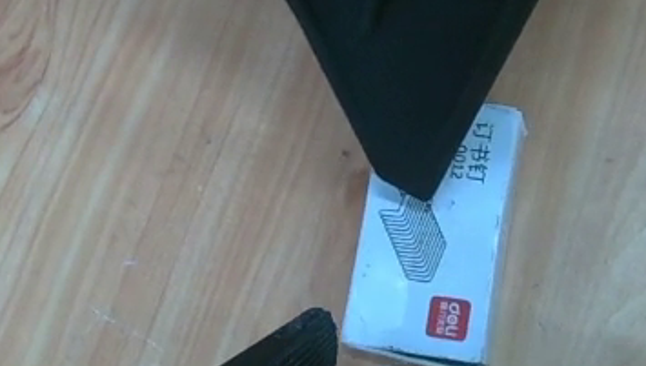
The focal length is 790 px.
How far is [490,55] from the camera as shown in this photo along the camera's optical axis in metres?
0.128

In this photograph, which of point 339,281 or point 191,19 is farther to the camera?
point 191,19

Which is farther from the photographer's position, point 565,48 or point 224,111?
point 224,111

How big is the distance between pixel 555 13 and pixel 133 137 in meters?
0.109

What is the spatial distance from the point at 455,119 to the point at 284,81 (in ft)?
0.231

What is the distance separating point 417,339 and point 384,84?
0.052m

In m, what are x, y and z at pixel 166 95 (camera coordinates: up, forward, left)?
(0.022, 0.212, 0.037)

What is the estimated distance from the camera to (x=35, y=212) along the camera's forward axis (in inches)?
8.49

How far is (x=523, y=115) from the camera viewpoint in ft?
0.590

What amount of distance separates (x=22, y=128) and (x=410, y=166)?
0.378 ft

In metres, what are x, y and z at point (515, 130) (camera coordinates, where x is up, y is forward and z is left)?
(0.011, 0.163, -0.041)

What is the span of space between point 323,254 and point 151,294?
43mm

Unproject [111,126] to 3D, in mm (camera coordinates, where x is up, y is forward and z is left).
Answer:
(14, 215, 51)

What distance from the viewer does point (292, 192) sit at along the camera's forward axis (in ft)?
0.638

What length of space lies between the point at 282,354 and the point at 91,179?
109 millimetres

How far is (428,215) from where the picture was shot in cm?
16.4

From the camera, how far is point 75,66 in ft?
0.731

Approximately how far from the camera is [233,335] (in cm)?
19.0

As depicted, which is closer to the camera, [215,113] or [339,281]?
[339,281]

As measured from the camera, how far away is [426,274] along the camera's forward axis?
16.1 cm

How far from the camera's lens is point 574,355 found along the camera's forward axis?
163 millimetres
